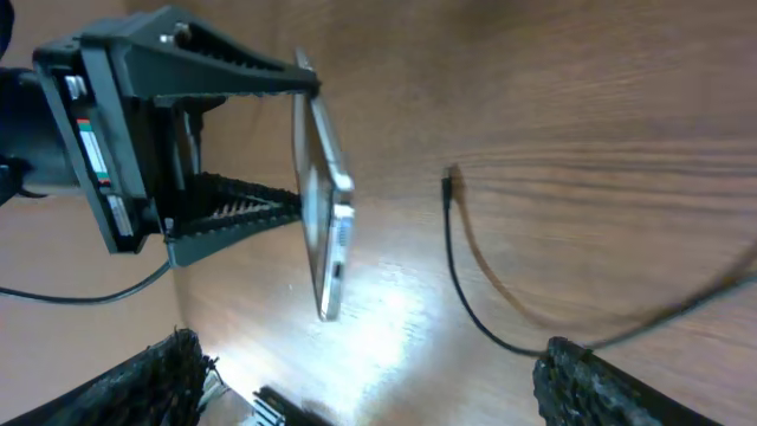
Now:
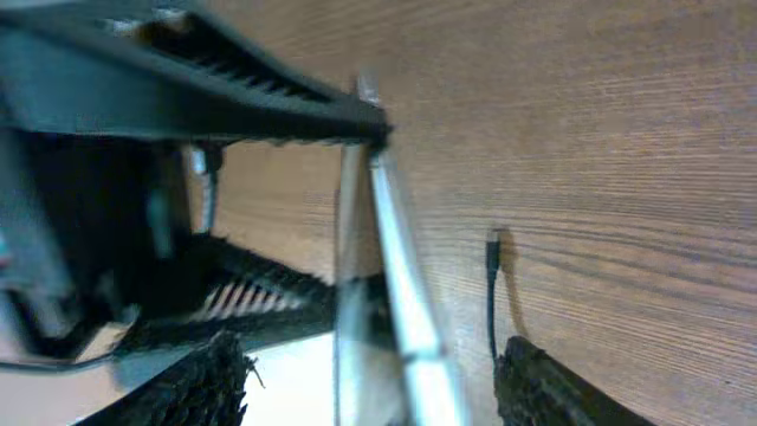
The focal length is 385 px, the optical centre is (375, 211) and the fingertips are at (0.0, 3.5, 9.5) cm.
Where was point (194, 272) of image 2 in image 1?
[204, 196]
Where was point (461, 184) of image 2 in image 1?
[417, 133]
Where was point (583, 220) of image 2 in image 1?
[510, 151]
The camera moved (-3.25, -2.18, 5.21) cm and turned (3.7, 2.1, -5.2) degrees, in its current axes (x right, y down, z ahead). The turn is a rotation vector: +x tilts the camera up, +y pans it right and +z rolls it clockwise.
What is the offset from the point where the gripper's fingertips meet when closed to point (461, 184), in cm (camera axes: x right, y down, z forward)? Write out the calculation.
Match in image 1: (417, 133)
Lens distortion: small
Without the rotation = (417, 133) rotated by (-3.7, -2.1, 5.2) degrees = (408, 162)
Shift in x = 408 - 461 = -53 px
Pixels from centre = 408 - 375 = 33 px
Depth = (focal length * move right - pixels from centre * move ahead) / shift = (385 * (-3.25) - 33 * 5.21) / (-53) = (-1251.25 - 171.93) / (-53) = -1423.18 / (-53) = 26.9 cm
Right of the camera = (x - centre x) * depth / focal length = (461 - 375) * 26.9 / 385 = 6.0 cm
Down from the camera = (y - centre y) * depth / focal length = (184 - 211) * 26.9 / 385 = -1.9 cm
From the fingertips = (right, down, depth) - fingertips = (6.0, -1.9, 26.9) - (0.0, 3.5, 9.5) = (6.0, -5.4, 17.4) cm
Between the fingers? no
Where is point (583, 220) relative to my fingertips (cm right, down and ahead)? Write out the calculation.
Match in image 1: (510, 151)
Lens distortion: small
Without the rotation = (510, 151) rotated by (-3.7, -2.1, 5.2) degrees = (497, 188)
Shift in x = 497 - 583 = -86 px
Pixels from centre = 497 - 375 = 122 px
Depth = (focal length * move right - pixels from centre * move ahead) / shift = (385 * (-3.25) - 122 * 5.21) / (-86) = (-1251.25 - 635.62) / (-86) = -1886.87 / (-86) = 21.9 cm
Right of the camera = (x - centre x) * depth / focal length = (583 - 375) * 21.9 / 385 = 11.8 cm
Down from the camera = (y - centre y) * depth / focal length = (220 - 211) * 21.9 / 385 = 0.5 cm
From the fingertips = (right, down, depth) - fingertips = (11.8, 0.5, 21.9) - (0.0, 3.5, 9.5) = (11.8, -3.0, 12.4) cm
Between the fingers? no
